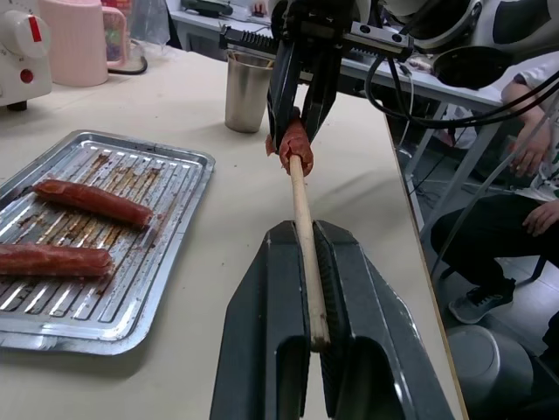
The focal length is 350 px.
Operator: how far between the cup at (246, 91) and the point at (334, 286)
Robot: ~15.8 inches
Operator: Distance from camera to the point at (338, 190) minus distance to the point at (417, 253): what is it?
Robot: ~2.6 inches
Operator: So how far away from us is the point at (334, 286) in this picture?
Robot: ~2.7 inches
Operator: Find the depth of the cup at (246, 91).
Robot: ~16.9 inches
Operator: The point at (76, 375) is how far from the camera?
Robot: ~6.6 inches
